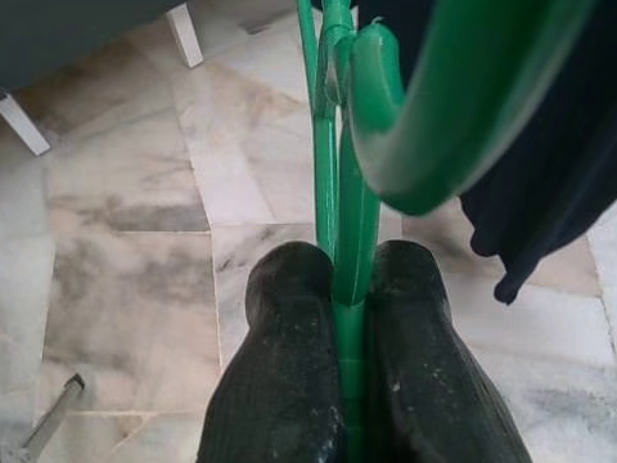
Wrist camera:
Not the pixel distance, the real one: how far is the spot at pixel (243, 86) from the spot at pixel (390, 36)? 105.2 cm.
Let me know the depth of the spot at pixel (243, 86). 108.3 cm.
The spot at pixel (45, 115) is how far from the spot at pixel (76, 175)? 20.0 cm.
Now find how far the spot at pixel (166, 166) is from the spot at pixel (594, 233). 76.0 cm.
